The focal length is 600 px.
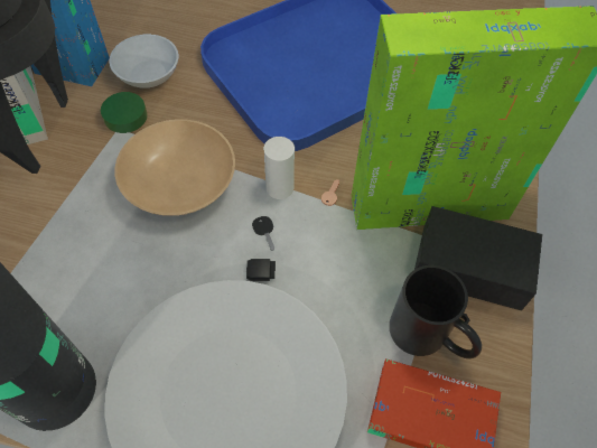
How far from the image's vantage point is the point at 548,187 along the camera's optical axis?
159.3 cm

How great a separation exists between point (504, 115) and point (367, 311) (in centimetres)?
26.7

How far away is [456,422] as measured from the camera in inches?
24.05

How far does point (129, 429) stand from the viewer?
610 millimetres

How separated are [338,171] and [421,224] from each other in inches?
5.27

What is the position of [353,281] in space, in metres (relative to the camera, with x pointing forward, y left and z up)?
(0.718, -0.066, -0.070)

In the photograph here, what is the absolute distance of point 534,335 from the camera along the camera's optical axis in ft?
4.503

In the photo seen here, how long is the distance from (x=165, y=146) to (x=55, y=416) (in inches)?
14.58

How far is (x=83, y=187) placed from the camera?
783 millimetres

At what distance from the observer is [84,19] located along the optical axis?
0.818 metres

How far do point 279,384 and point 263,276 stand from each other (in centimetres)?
13.1

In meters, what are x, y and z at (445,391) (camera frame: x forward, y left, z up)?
(0.628, -0.156, -0.178)

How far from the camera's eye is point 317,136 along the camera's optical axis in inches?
32.24

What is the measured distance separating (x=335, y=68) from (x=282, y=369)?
471mm

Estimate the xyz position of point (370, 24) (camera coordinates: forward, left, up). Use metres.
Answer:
(0.956, -0.115, 0.320)

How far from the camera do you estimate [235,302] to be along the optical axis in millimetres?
687

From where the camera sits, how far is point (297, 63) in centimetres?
90.8
